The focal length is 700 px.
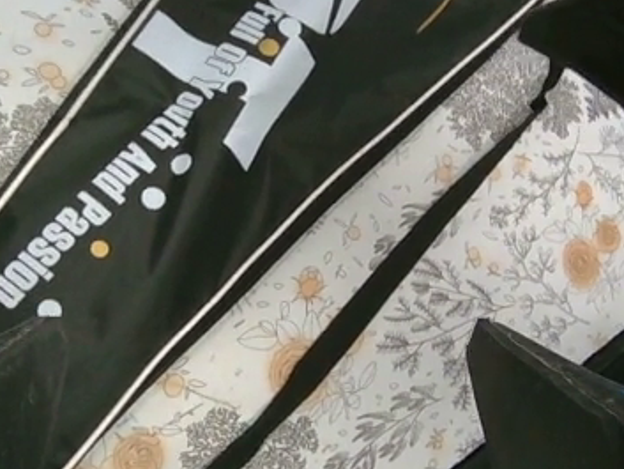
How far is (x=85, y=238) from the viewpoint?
33.4 centimetres

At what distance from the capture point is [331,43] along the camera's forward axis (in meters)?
0.421

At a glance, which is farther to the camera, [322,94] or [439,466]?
[439,466]

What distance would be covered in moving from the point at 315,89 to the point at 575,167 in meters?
0.255

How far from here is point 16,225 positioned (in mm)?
325

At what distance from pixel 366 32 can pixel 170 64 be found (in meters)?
0.128

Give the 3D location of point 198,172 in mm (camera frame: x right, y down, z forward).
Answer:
(-60, -33, 366)

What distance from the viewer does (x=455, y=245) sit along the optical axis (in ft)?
1.604

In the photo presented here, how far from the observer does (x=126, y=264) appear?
0.340 meters

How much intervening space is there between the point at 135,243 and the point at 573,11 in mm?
220

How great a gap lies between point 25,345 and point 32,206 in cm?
22.5

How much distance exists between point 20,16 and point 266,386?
0.248 metres

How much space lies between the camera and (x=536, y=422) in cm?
11.7

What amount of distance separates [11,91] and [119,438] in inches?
7.58

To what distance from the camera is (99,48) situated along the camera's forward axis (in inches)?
15.31

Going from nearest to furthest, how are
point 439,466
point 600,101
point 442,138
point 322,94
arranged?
point 322,94 < point 439,466 < point 442,138 < point 600,101

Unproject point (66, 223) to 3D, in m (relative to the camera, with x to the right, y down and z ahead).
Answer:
(-0.120, -0.005, 0.332)

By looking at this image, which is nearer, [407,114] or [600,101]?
[407,114]

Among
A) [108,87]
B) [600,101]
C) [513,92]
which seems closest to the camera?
[108,87]

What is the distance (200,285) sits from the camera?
36.2 centimetres

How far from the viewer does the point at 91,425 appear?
318mm

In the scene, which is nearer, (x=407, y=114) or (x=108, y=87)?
(x=108, y=87)

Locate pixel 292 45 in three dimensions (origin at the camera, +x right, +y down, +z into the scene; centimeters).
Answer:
(-1.1, -10.8, 39.7)
